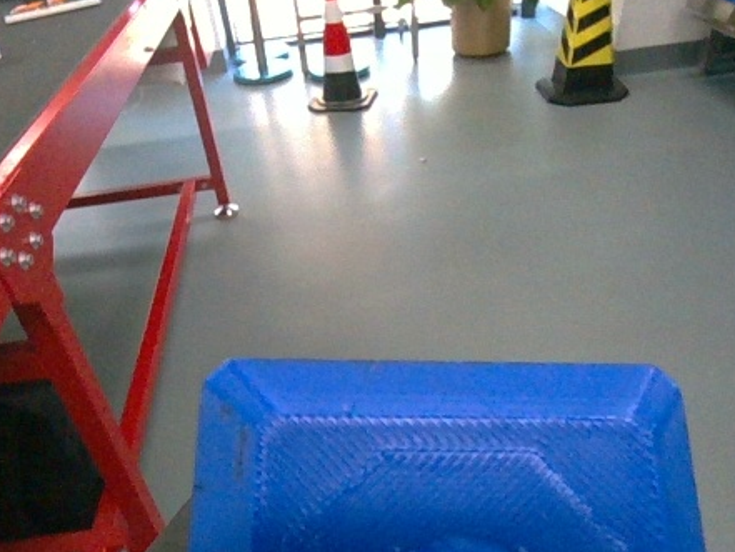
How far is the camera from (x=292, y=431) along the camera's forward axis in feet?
0.21

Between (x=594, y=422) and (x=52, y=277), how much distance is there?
0.88 meters

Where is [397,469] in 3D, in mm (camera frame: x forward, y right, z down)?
(61, 3, 18)

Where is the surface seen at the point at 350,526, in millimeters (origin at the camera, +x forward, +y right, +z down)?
(61, -2, 23)

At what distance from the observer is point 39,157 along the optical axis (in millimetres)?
872

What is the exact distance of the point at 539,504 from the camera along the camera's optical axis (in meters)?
0.06

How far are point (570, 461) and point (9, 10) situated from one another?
187.9 centimetres

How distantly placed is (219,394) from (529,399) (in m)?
0.03

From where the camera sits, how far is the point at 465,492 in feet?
0.20

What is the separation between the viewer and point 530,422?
0.201 ft

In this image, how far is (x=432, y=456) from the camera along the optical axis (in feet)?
0.20

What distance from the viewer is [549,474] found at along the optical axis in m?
0.06

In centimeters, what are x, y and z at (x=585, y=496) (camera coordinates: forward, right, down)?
(6.0, 2.0, 2.0)

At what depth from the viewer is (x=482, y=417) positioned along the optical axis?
2.43 inches

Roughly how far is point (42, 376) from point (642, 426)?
95.6cm

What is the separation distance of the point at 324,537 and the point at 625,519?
0.090 feet

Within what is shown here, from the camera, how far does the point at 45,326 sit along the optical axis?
0.82 meters
